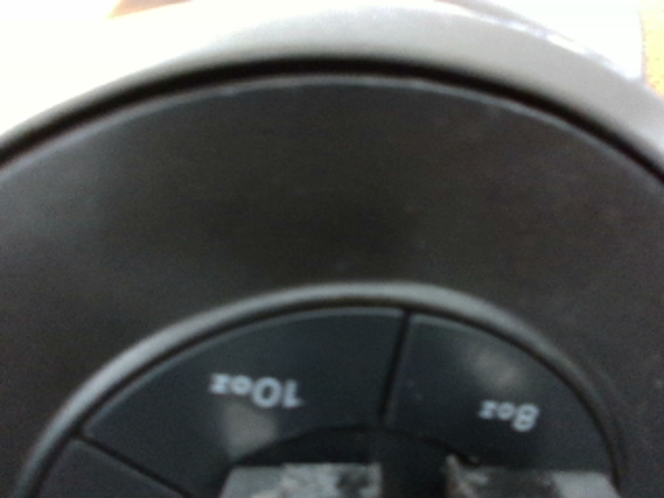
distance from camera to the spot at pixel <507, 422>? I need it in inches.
2.6 inches.

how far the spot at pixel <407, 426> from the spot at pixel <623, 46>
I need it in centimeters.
4.7 centimeters.

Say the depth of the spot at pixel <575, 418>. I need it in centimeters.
6.8 centimeters.

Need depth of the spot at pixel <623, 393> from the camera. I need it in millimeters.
69 millimeters.

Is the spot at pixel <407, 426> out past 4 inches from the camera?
No.

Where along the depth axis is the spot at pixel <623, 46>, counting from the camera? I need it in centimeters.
7.0 centimeters.

